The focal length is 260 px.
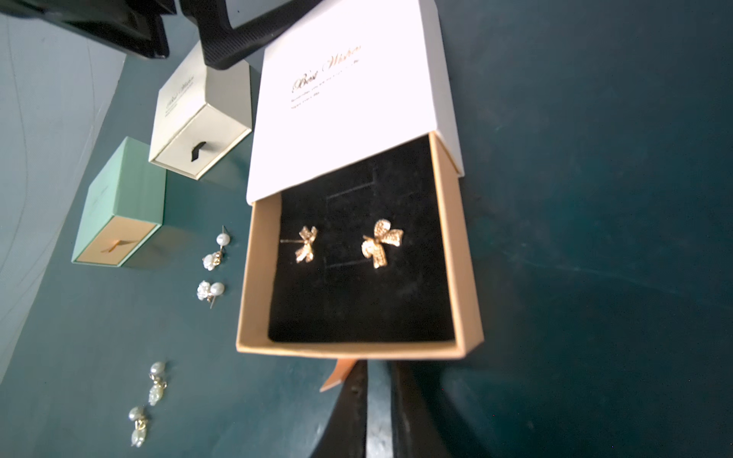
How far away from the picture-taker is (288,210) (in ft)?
0.421

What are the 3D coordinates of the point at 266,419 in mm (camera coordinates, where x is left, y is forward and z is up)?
(52, 130, -92)

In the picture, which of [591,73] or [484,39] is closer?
[591,73]

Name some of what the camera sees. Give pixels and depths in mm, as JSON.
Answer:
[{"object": "white jewelry box", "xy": [349, 98], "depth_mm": 106}, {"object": "green mat", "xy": [594, 237], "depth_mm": 82}, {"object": "cream box", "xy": [198, 119], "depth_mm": 192}, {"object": "mint-green box", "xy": [119, 198], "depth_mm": 236}]

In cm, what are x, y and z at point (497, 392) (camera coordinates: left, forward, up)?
(-4.2, 8.5, -5.1)

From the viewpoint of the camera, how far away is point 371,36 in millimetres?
109

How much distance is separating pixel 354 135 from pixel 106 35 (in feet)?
0.427

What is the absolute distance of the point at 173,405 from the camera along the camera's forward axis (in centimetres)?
17.2

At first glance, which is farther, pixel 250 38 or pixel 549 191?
pixel 250 38

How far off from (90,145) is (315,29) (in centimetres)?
70.1

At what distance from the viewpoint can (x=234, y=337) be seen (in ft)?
0.520

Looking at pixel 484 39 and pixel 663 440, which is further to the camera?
pixel 484 39

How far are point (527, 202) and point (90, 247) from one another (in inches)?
14.40

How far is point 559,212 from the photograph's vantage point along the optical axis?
0.292 ft

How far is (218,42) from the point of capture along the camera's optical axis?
0.138 m

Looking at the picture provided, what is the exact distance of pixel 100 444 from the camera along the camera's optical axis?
0.209m

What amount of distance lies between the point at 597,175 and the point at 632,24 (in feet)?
0.182

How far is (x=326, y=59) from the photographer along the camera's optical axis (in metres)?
0.121
